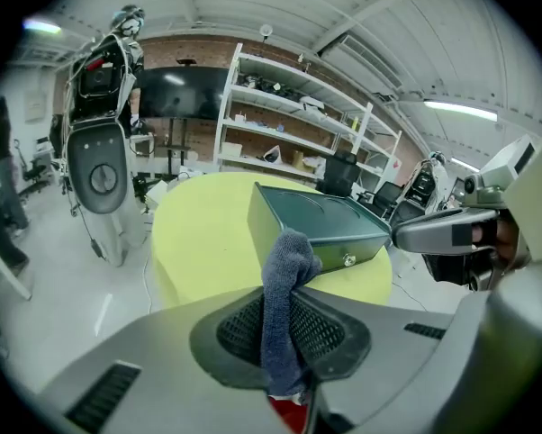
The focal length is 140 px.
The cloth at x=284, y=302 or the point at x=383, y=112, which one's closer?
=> cloth at x=284, y=302
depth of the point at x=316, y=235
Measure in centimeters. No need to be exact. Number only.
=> 16
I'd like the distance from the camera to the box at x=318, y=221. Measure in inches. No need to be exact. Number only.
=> 7
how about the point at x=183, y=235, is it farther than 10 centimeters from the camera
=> Yes
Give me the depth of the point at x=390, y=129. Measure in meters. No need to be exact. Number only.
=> 1.79
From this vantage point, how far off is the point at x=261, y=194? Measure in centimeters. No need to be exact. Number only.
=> 20
